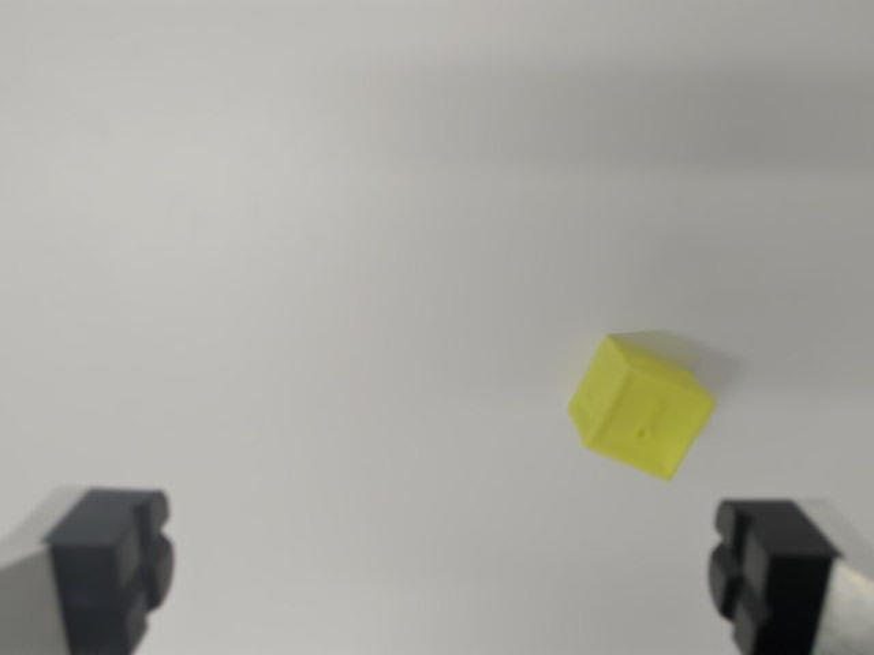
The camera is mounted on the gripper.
The yellow cube at (x=642, y=407) width? Answer: 2.8 in.
The yellow cube at (x=642, y=407) is how far from the camera? Answer: 14.9 in.
